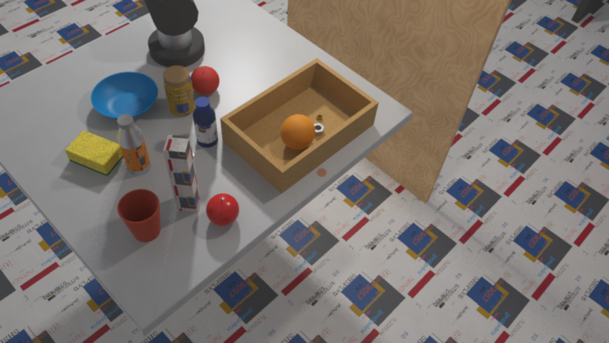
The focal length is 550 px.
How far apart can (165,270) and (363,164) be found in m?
1.21

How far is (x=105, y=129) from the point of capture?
1254 millimetres

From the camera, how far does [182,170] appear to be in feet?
3.35

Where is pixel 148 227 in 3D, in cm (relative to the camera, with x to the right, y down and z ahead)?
(-29.5, 10.6, 103.5)

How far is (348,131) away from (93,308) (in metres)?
1.05

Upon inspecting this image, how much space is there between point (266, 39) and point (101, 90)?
1.478 feet

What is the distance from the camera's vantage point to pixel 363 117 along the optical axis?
1236 mm

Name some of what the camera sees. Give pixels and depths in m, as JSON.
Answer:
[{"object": "bottle", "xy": [132, 146], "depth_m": 1.104}, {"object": "bowl", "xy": [124, 94], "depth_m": 1.317}, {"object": "jar", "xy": [179, 90], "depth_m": 1.218}]

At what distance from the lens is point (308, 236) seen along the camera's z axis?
1920 millimetres

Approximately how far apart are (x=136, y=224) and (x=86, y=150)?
264mm

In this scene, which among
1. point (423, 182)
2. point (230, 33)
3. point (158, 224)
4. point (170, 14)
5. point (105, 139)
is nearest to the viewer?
point (158, 224)

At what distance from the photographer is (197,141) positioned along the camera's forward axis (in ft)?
4.06

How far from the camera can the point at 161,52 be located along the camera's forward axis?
4.492ft

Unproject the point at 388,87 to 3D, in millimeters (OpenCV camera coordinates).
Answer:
(280, -280, 1820)

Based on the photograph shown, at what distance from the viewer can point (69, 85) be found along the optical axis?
133.2 cm

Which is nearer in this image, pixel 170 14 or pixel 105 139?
pixel 105 139

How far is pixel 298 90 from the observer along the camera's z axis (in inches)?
52.65

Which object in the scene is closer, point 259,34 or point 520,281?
point 259,34
